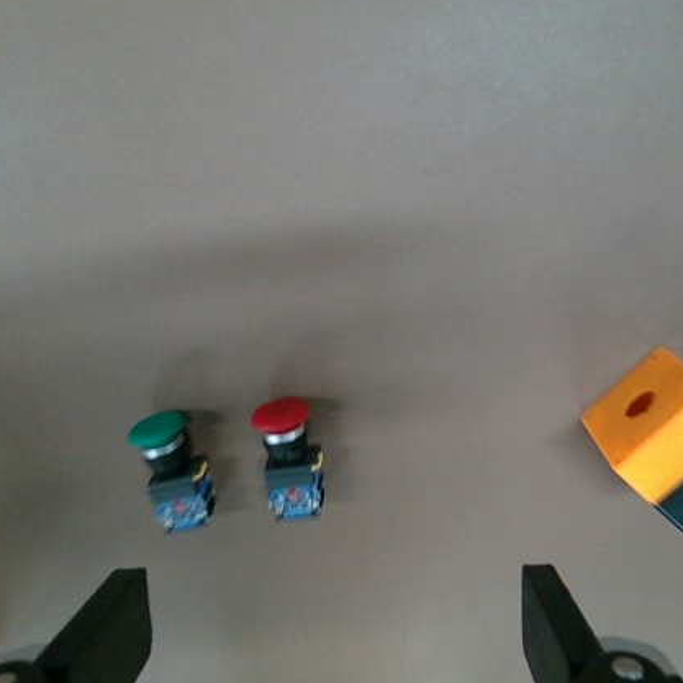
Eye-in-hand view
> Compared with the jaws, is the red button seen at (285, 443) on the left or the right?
left
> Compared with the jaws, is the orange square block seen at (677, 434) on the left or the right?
right
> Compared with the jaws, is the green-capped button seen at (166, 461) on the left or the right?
left
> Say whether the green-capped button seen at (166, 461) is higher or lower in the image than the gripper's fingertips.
Higher.
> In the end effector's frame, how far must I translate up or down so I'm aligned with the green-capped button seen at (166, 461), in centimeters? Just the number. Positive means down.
4.7
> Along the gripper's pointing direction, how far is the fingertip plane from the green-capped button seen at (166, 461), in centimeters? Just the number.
25.7
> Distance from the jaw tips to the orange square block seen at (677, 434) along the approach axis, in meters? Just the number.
0.188
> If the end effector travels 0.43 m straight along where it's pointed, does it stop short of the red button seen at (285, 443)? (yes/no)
No.
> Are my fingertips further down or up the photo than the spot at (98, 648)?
Up.
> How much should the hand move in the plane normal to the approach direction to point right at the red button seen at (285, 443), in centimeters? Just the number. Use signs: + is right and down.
(-4.6, 3.2)
